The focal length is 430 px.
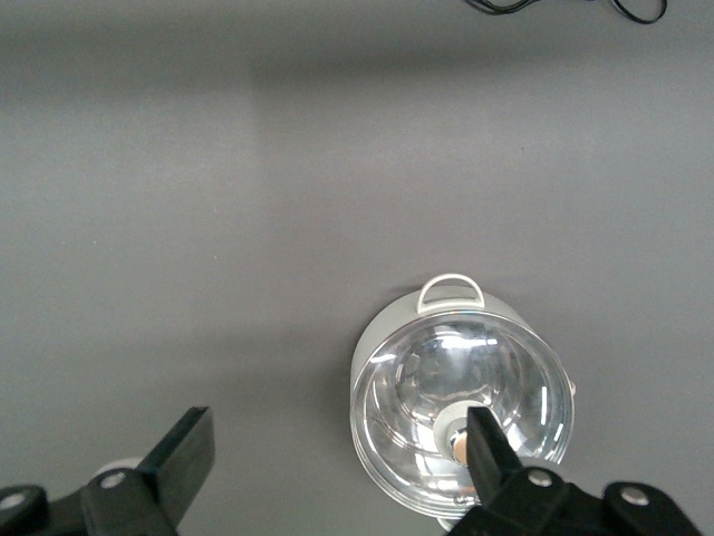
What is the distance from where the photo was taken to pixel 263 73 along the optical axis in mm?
540

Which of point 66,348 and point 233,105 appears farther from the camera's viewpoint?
point 66,348

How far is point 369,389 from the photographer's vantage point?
50.7 centimetres

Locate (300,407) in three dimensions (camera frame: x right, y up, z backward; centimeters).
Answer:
(-8.3, -19.3, -60.5)

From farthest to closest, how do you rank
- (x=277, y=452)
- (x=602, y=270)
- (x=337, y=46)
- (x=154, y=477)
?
(x=277, y=452)
(x=602, y=270)
(x=337, y=46)
(x=154, y=477)

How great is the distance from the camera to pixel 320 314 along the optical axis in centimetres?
58.4

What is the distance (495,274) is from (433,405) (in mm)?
196

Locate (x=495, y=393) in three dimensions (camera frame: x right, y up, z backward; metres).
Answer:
(0.177, -0.162, -0.562)

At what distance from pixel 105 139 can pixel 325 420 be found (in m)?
0.48

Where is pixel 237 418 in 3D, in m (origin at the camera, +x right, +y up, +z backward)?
(-0.174, -0.210, -0.609)

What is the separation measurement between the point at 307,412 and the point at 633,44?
0.64 m

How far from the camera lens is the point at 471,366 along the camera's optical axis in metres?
0.57

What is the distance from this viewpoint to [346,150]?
0.55 m

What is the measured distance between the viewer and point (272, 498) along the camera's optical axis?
0.63m

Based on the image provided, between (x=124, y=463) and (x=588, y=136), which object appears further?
(x=124, y=463)

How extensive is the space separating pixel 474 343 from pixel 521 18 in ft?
1.34

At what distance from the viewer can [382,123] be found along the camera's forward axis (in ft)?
1.79

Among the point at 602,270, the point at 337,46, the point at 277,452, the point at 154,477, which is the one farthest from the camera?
the point at 277,452

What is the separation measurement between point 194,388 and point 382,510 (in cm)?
32.5

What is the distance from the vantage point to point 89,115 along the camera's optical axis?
55.0 centimetres

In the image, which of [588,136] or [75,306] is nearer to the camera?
[588,136]

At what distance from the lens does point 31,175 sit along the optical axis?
563 millimetres

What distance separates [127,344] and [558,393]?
0.56 m
